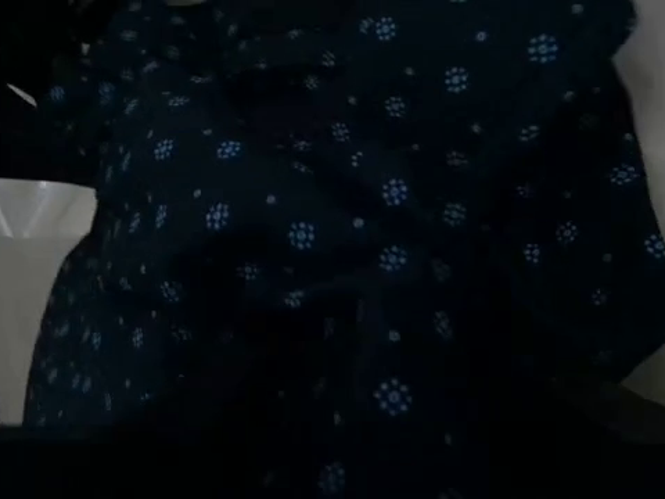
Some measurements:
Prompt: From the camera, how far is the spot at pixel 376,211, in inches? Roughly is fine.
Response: 4in

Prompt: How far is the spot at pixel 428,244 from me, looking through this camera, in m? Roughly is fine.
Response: 0.10m

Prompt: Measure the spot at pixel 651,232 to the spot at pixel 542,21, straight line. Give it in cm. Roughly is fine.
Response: 6cm

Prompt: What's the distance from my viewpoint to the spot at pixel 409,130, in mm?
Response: 117mm

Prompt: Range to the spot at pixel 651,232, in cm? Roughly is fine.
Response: 10cm

